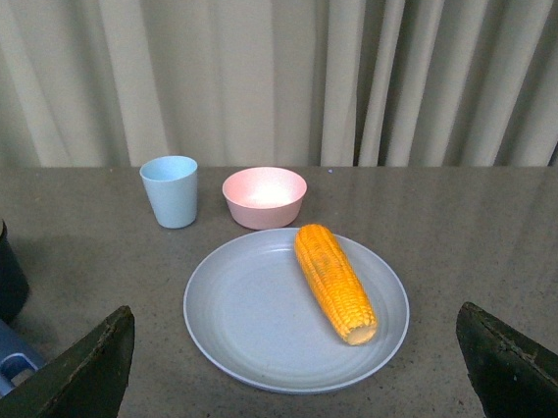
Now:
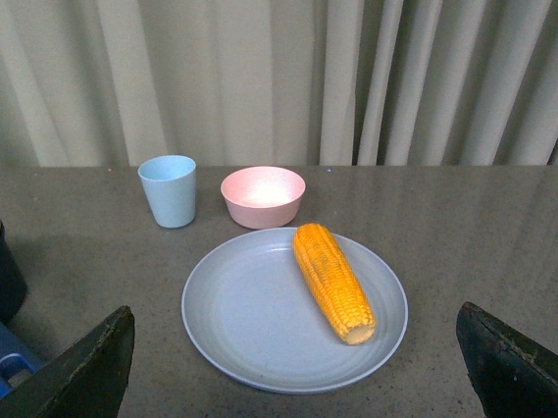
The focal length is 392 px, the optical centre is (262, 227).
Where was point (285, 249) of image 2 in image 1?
[287, 250]
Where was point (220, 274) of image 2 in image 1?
[221, 274]
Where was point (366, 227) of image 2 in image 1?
[367, 227]
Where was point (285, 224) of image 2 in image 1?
[287, 224]
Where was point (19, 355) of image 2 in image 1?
[22, 355]
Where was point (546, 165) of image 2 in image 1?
[547, 166]
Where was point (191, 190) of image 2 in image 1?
[193, 191]
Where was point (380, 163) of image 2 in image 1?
[380, 164]
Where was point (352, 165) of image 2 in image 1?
[353, 166]
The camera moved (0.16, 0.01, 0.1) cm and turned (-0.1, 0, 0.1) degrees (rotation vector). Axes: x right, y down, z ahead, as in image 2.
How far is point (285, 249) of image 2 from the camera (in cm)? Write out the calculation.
Same point in image 1: (287, 250)
Lens distortion: small
Corrected for the turn = (287, 250) rotated by (0.1, 0, -0.1) degrees = (287, 249)
Parallax in x = 287 - 285 = 2 px, too small to triangulate
Estimated depth ≈ 48.8 cm
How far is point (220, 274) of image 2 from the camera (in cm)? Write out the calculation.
Same point in image 1: (221, 274)
Lens distortion: small
Corrected for the turn = (221, 274) rotated by (0.1, 0, -0.1) degrees = (221, 273)
Parallax in x = 221 - 220 = 1 px, too small to triangulate
Estimated depth ≈ 44.8 cm
